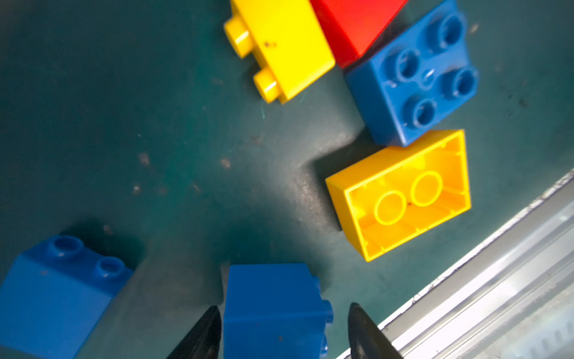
1. fingertips short of the blue lego at [417, 80] after moving the gripper 0.05 metres forward? Write 1 for yes and 0 for no.
0
2. Down or up in the picture: which way must the yellow brick at [403, 190] go to end up at the blue lego at [417, 80]?
Up
3. The blue brick at [278, 316] is the target. Which way does the blue lego at [417, 80] have to move in the image to reach it, right or left?
Left
4. What displacement of the blue brick at [278, 316], in camera-frame left/right, up/down and forward/back, would make it coincide with the yellow brick at [403, 190]?
Right 0.05 metres, up 0.04 metres, forward 0.01 metres
